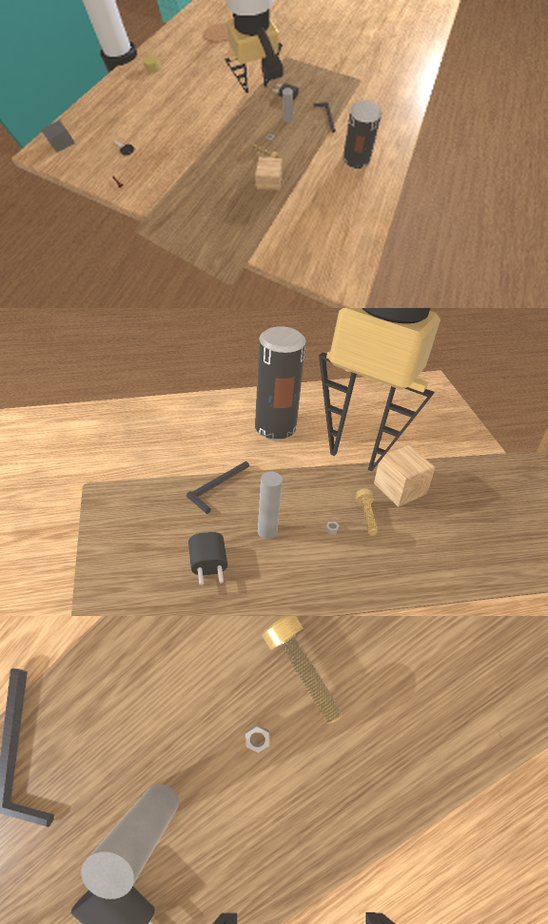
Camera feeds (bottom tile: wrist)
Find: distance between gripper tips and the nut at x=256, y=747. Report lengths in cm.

approx. 11.8 centimetres

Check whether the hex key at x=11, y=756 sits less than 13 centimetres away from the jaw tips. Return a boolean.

false

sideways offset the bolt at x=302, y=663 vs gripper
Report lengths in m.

right by 0.010 metres

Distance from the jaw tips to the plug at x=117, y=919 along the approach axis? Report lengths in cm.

approx. 10.9 centimetres

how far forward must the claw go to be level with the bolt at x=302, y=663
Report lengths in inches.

approx. 3.9 inches

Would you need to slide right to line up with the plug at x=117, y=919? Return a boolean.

false

